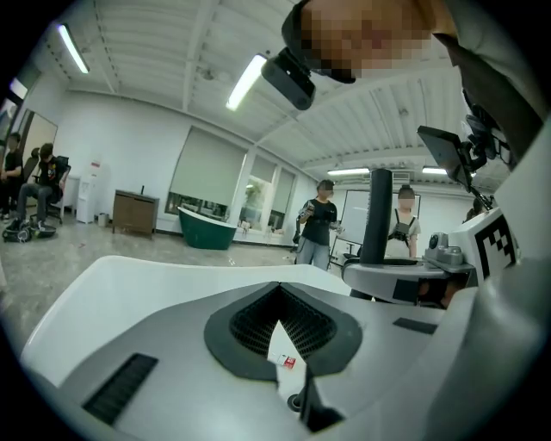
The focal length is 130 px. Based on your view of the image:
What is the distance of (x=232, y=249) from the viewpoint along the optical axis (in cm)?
274.5

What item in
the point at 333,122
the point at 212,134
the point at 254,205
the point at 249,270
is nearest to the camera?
the point at 249,270

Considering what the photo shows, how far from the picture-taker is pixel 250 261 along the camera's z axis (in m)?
2.367

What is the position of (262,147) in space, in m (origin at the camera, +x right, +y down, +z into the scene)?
(-0.398, -2.001, 3.319)

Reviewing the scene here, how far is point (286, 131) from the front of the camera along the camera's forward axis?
2529mm

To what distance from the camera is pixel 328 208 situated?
140.9 centimetres

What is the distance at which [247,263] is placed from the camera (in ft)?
7.274

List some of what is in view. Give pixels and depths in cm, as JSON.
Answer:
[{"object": "green tub", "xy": [205, 233], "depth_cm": 220.1}]

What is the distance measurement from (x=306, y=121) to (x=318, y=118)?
0.750 feet

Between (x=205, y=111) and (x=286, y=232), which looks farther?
(x=286, y=232)

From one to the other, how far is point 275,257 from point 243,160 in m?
2.603

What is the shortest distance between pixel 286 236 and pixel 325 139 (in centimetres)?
304.5

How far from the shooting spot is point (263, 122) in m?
2.384

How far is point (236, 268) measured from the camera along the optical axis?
70.3cm

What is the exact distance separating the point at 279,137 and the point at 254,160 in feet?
2.987

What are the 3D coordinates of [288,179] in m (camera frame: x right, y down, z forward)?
(0.402, -1.303, 4.094)

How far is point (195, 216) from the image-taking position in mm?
2033
